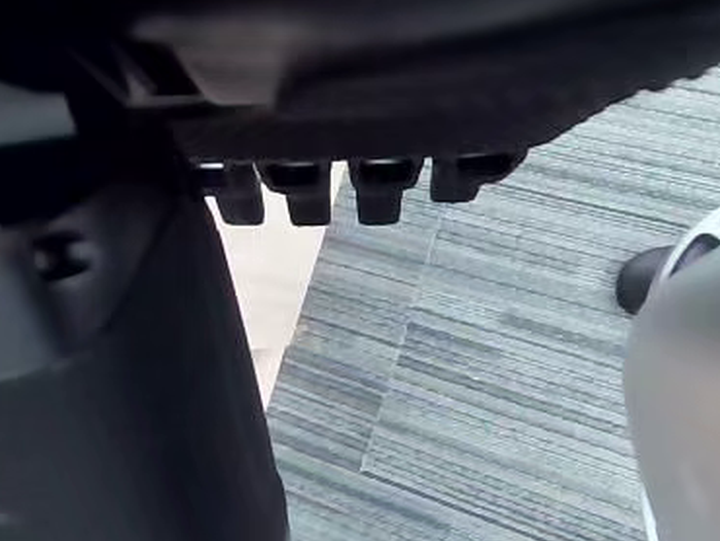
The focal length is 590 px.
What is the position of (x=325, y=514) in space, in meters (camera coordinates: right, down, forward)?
(-0.036, 0.260, 0.612)

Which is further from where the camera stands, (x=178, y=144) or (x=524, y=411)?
(x=524, y=411)

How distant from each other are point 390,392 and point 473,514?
0.145 m

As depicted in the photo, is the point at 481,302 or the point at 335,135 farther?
the point at 481,302

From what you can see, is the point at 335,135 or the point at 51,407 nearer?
the point at 51,407

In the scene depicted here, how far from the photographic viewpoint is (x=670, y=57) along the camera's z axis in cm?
5.9

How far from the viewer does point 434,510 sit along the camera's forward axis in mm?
592

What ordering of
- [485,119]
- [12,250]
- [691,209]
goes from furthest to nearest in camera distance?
[691,209] → [485,119] → [12,250]

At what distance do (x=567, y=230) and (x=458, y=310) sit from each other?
0.417 feet

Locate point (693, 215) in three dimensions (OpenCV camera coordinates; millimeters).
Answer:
(302, -49, 569)

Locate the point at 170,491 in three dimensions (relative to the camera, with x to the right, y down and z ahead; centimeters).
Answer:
(-2.0, 2.3, 5.9)

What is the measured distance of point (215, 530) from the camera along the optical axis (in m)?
0.066

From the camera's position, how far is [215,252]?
0.230 ft

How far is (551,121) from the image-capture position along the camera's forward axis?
71mm

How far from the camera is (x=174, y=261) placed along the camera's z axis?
2.34 inches

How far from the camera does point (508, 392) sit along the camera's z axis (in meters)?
0.587

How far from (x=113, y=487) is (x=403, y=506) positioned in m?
0.591

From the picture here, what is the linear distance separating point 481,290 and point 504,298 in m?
0.023

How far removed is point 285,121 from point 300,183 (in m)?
0.048

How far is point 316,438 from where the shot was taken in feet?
2.034

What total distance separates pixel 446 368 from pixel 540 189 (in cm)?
19.7

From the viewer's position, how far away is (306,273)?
61.9 cm

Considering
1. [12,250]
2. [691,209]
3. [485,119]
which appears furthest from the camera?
[691,209]
